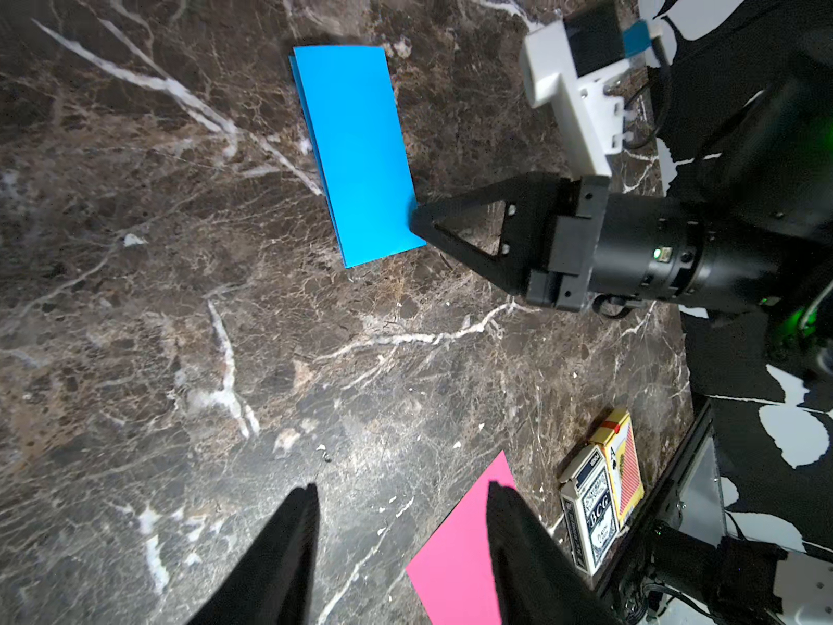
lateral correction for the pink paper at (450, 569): Right.
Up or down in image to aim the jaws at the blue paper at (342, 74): Up.
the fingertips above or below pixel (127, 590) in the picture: Above.
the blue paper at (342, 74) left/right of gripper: Left.
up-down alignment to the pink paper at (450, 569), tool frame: Down: 20.2 cm.
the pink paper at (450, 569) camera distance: 26.7 cm.
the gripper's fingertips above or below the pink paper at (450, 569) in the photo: Above.
